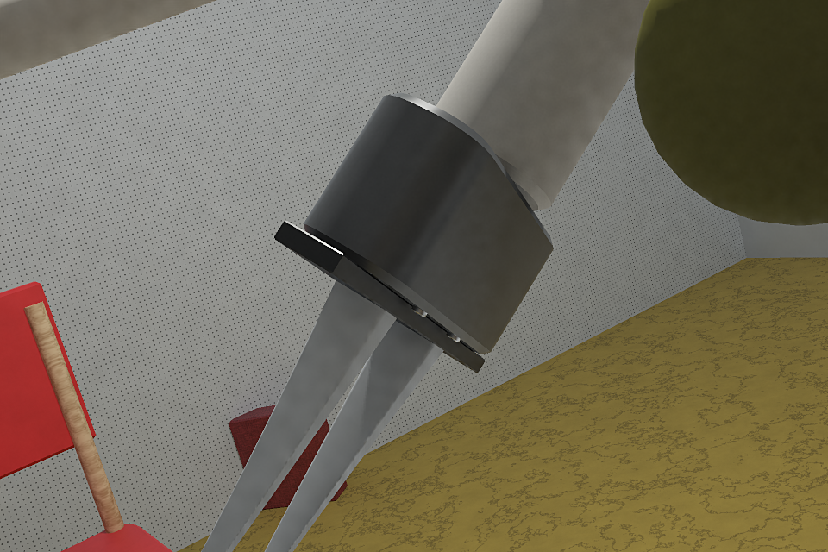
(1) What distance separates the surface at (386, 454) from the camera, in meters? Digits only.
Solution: 2.73
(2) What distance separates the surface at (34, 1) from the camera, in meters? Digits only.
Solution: 0.14
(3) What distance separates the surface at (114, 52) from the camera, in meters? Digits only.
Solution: 2.38
